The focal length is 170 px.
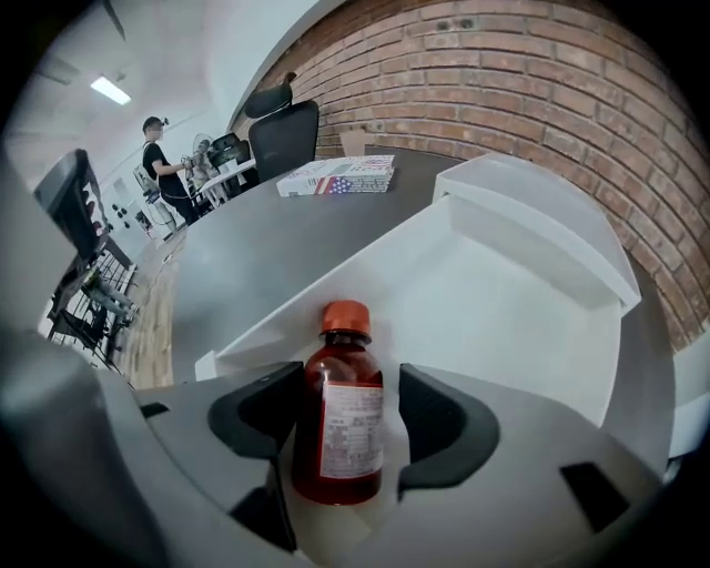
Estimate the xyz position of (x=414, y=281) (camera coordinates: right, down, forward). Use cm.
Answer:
(5.4, 0.0, 14.4)

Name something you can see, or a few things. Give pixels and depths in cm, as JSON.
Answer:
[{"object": "white box", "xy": [500, 294], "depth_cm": 12.1}]

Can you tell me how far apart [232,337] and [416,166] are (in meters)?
0.54

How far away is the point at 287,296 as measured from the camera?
0.17 metres

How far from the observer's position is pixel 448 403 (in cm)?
4.8

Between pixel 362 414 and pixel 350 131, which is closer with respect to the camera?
pixel 362 414

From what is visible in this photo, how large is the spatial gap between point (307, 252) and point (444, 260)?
0.17 metres

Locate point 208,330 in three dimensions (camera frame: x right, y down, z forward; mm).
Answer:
(-175, 59, 160)

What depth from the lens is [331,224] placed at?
253 millimetres

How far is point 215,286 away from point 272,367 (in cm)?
21.3

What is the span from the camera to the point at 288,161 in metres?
0.70

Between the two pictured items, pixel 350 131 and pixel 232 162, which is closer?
pixel 350 131

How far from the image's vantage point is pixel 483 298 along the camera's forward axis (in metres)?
0.12

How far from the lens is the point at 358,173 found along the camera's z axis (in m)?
0.30

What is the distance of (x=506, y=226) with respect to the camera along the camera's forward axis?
106 mm

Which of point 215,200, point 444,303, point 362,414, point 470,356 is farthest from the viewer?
point 215,200

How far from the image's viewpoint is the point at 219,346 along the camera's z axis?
145 millimetres

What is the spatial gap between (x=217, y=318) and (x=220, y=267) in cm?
10.8
